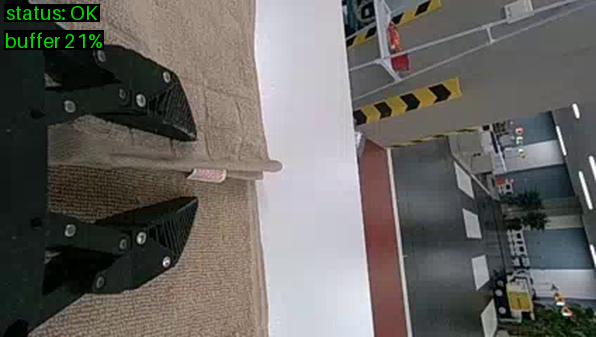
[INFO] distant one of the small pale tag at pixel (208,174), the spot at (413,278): The spot at (413,278)
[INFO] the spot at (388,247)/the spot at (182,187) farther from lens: The spot at (388,247)
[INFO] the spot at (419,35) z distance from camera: 81 inches
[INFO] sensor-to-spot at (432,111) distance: 84 inches
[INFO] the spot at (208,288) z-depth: 8 inches
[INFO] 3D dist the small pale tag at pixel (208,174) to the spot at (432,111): 86 inches
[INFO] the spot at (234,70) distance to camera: 11 inches
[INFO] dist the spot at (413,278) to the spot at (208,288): 124 inches
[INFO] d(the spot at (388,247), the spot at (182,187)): 103 inches
